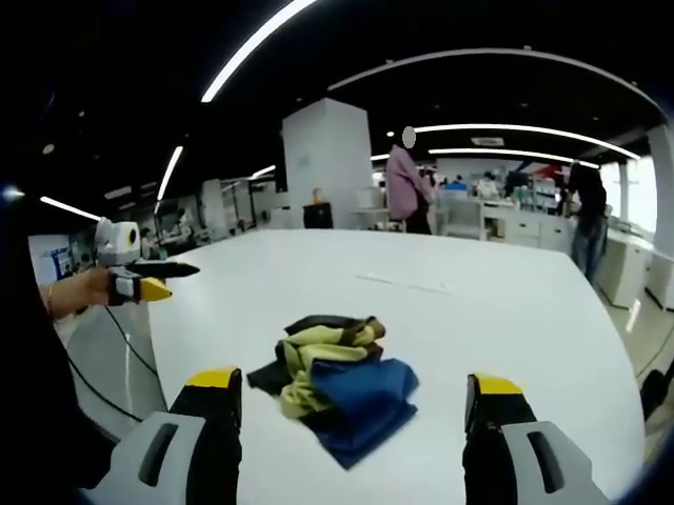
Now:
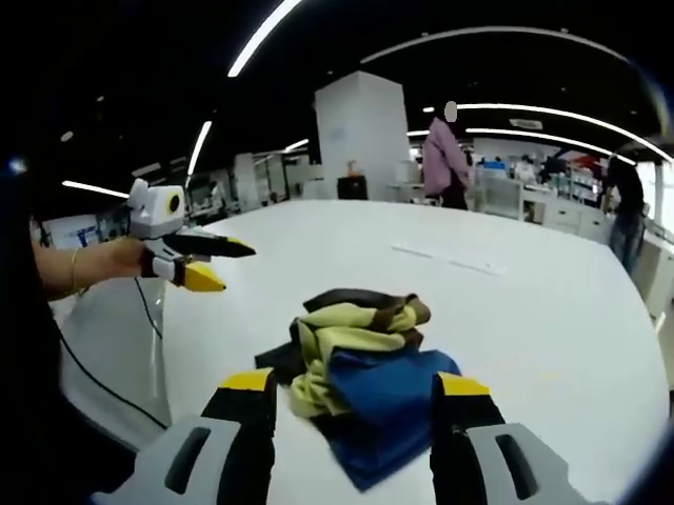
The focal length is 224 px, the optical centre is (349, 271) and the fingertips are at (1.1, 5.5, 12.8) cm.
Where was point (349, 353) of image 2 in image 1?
[325, 362]
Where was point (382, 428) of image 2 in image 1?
[356, 419]
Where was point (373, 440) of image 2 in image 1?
[350, 428]
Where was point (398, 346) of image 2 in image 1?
[362, 356]
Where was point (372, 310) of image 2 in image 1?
[340, 330]
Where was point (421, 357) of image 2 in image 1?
[382, 363]
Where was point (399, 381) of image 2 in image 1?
[366, 381]
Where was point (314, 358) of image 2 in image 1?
[298, 369]
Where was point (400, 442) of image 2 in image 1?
[370, 428]
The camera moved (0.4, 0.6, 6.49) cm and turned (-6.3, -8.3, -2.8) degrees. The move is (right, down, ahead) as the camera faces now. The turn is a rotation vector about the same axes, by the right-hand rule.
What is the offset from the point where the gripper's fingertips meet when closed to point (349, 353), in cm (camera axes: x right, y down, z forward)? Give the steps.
Match in image 1: (325, 362)
Lens distortion: too large to triangulate
Depth by eye ≈ 17.9 cm
Right of the camera ≈ 0.0 cm
Down from the camera ≈ 6.9 cm
Offset = (right, down, depth) - fingertips = (0.0, 6.9, 17.9) - (1.1, 5.5, 12.8) = (-1.1, 1.4, 5.1) cm
Would the fingertips close on that exact spot? no
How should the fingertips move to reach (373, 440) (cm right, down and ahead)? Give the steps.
Match in image 1: (350, 428)
Lens distortion: too large to triangulate
Depth by eye ≈ 13.7 cm
Right of the camera ≈ 1.8 cm
Down from the camera ≈ 13.1 cm
Offset = (right, down, depth) - fingertips = (1.8, 13.1, 13.7) - (1.1, 5.5, 12.8) = (0.7, 7.6, 0.9) cm
Would the fingertips close on that exact spot? no
